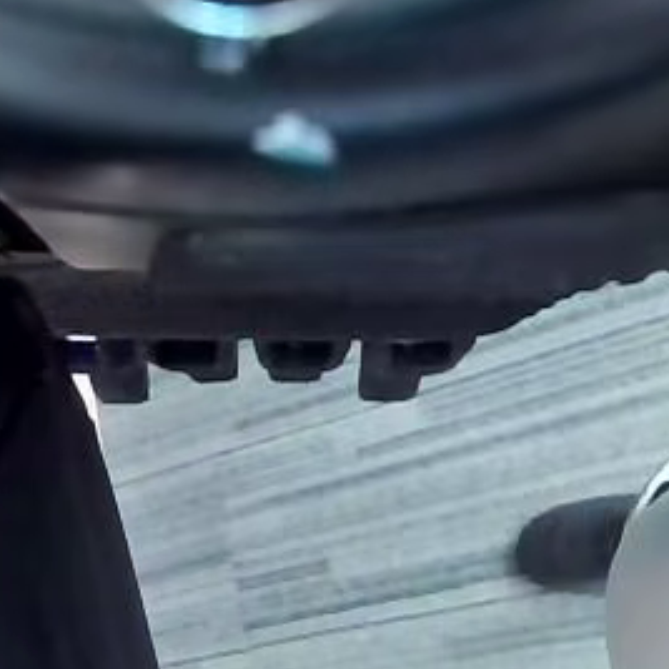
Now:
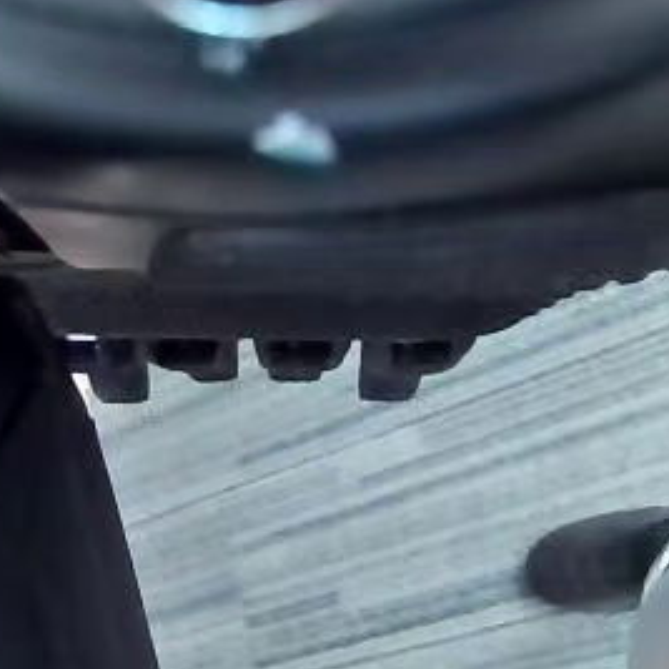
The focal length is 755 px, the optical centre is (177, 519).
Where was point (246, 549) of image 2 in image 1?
[240, 513]
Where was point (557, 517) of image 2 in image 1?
[552, 497]
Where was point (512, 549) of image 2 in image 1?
[504, 527]
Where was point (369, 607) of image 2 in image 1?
[358, 577]
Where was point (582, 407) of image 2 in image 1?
[585, 388]
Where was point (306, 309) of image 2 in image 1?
on the gripper
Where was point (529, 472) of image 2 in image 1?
[528, 451]
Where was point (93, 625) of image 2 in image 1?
on the gripper
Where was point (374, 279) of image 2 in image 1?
on the gripper
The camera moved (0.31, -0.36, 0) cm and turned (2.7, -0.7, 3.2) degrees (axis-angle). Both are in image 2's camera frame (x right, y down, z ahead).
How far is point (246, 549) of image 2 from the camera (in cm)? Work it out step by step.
Same point in image 1: (240, 513)
Lens distortion: small
Without the rotation = (240, 513) rotated by (-2.7, 0.7, -3.2) degrees = (250, 545)
Parallax in x = 250 - 246 = 4 px, too small to triangulate
Depth by eye ≈ 68.1 cm
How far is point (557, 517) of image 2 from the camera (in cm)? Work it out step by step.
Same point in image 1: (552, 497)
Lens distortion: small
Without the rotation = (552, 497) rotated by (-2.7, 0.7, -3.2) degrees = (562, 511)
Parallax in y = 511 - 517 = -6 px, too small to triangulate
Depth by eye ≈ 55.7 cm
